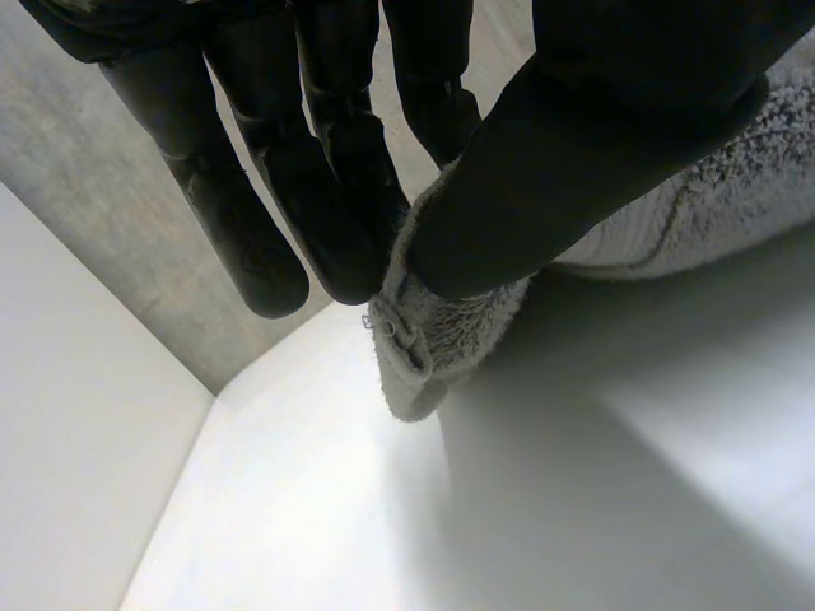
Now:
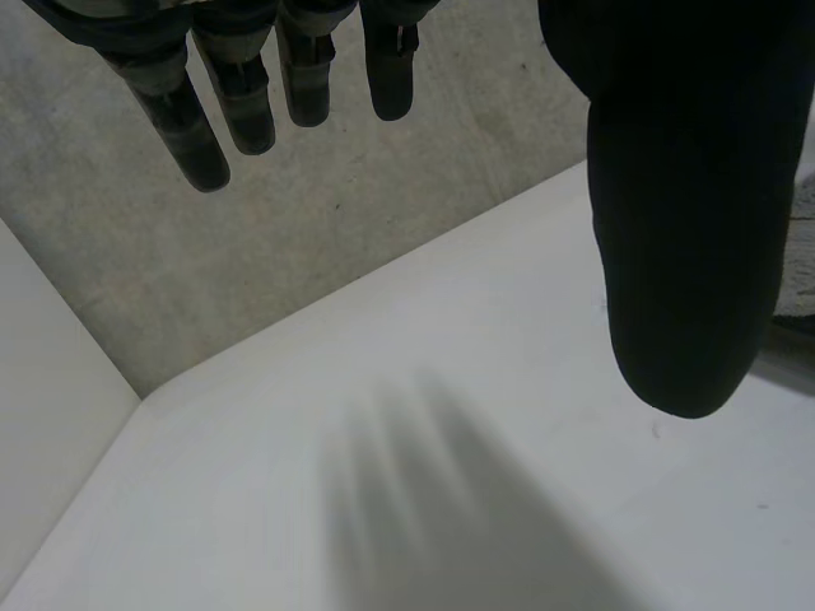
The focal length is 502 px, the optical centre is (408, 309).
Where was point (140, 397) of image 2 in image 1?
[213, 394]
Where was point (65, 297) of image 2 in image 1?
[124, 302]
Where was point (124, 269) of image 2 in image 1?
[176, 265]
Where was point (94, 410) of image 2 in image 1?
[171, 411]
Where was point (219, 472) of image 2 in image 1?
[313, 454]
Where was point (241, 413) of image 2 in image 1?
[322, 391]
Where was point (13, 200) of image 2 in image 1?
[58, 211]
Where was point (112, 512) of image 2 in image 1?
[208, 509]
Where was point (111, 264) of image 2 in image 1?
[162, 262]
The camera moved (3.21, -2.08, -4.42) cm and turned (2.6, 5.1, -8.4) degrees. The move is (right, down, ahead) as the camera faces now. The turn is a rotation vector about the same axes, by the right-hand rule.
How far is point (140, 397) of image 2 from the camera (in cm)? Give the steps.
In image 1: (213, 394)
Lens distortion: small
Without the rotation = (213, 394) rotated by (-2.6, -5.1, 8.4) degrees = (145, 387)
Shift in y = 387 - 397 = -10 px
Pixels from centre = 387 - 309 = 78 px
Depth = (focal length · move down - pixels from centre · move ahead) / shift = (502 · (-2.08) - 78 · (-4.42)) / (-10) = (-1044.16 - (-344.76)) / (-10) = -699.4 / (-10) = 69.9 cm
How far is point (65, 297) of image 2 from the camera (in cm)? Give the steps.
In image 1: (124, 302)
Lens distortion: small
Without the rotation = (124, 302) rotated by (-2.6, -5.1, 8.4) degrees = (65, 278)
Shift in y = 278 - 297 = -19 px
Pixels from centre = 278 - 309 = -31 px
Depth = (focal length · move down - pixels from centre · move ahead) / shift = (502 · (-2.08) - (-31) · (-4.42)) / (-19) = (-1044.16 - 137.02) / (-19) = -1181.18 / (-19) = 62.2 cm
